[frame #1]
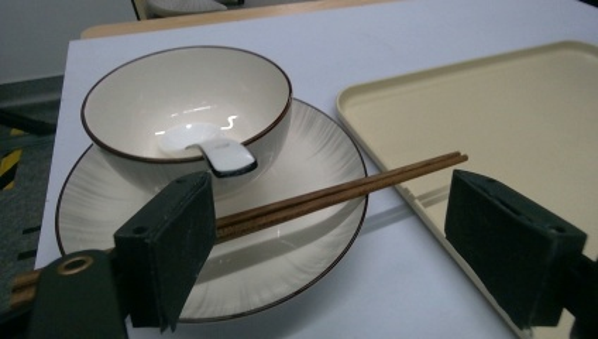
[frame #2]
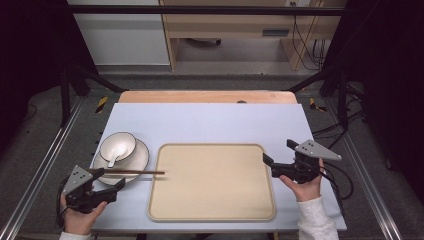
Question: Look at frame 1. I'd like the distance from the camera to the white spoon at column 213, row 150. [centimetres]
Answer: about 12.6 centimeters

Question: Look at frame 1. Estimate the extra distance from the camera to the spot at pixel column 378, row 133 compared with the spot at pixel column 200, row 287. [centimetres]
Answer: about 10.0 centimeters

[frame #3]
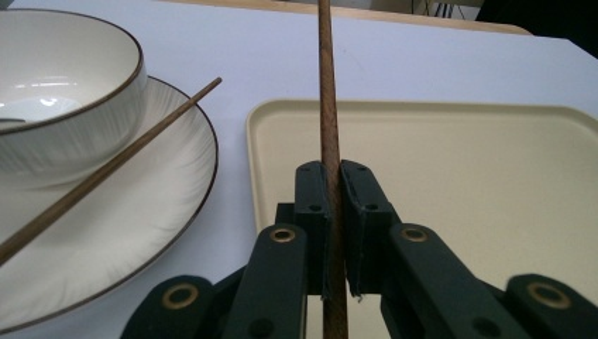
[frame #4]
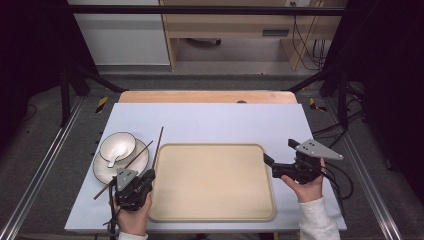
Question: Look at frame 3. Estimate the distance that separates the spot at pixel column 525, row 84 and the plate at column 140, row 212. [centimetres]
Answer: about 45.5 centimeters

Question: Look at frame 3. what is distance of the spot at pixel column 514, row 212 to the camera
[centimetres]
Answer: about 23.1 centimeters

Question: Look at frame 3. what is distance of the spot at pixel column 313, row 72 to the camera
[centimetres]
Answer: about 32.1 centimeters

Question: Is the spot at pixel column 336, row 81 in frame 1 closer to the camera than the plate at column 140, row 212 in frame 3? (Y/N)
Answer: N

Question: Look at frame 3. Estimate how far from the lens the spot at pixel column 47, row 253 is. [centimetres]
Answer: about 15.5 centimeters

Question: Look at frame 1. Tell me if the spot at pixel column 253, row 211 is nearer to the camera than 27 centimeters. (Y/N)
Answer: Y

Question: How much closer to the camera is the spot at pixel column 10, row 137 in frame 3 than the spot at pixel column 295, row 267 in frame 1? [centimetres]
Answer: 5.3 centimeters

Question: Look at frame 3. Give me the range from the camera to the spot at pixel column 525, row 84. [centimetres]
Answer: about 38.7 centimeters

